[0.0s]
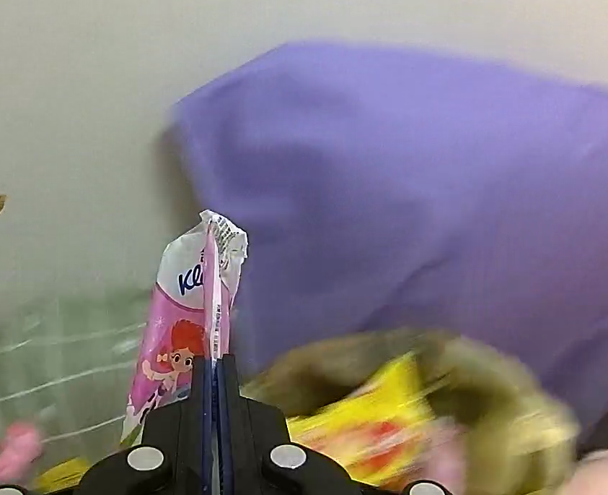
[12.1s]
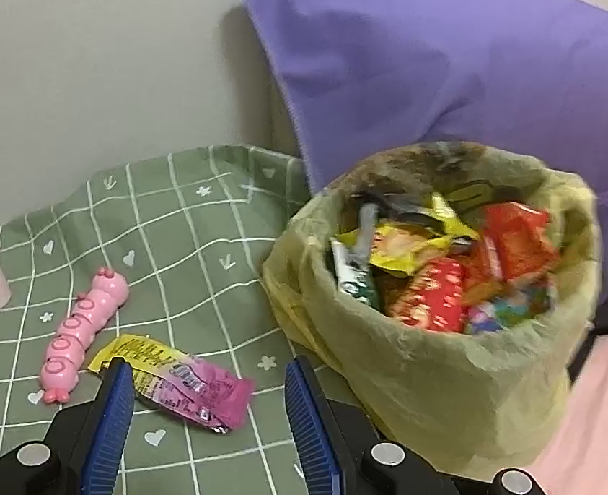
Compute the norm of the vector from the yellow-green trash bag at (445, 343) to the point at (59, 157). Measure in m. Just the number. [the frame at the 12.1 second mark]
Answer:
0.426
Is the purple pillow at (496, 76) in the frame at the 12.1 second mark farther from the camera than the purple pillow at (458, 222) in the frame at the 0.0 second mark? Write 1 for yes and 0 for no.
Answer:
1
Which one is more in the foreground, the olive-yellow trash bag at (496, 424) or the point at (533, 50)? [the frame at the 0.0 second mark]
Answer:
olive-yellow trash bag at (496, 424)
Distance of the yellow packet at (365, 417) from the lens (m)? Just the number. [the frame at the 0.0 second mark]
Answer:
0.253
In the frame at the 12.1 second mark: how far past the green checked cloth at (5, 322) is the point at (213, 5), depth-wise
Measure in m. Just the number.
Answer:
0.065
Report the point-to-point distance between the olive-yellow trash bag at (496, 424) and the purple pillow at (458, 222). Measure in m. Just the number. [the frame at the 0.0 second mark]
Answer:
0.161
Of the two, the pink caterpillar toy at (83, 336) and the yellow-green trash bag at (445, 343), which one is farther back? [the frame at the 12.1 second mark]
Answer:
pink caterpillar toy
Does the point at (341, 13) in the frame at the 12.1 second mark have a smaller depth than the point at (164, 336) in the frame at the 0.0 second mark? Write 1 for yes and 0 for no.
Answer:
0
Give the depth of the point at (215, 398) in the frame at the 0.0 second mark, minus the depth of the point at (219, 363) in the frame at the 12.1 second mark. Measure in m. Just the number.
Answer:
-0.235
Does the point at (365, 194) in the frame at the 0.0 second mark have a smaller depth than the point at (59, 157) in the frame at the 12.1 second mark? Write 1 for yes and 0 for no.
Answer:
1
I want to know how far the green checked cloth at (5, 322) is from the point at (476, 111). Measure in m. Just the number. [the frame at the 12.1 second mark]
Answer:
0.500
